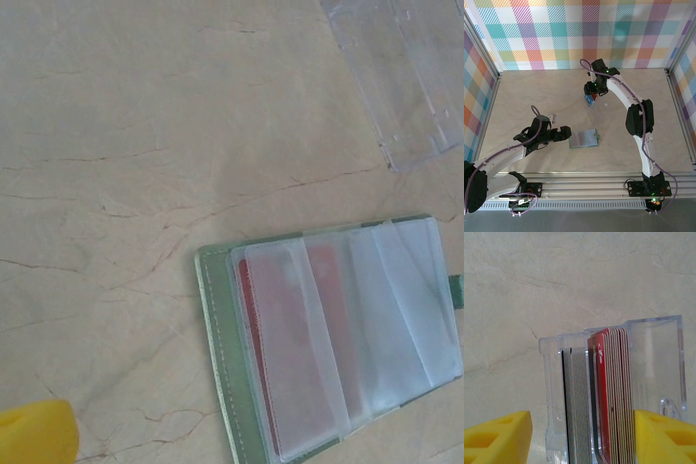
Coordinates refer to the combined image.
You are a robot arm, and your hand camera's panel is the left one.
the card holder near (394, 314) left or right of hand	Right.
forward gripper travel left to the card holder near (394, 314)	127 mm.
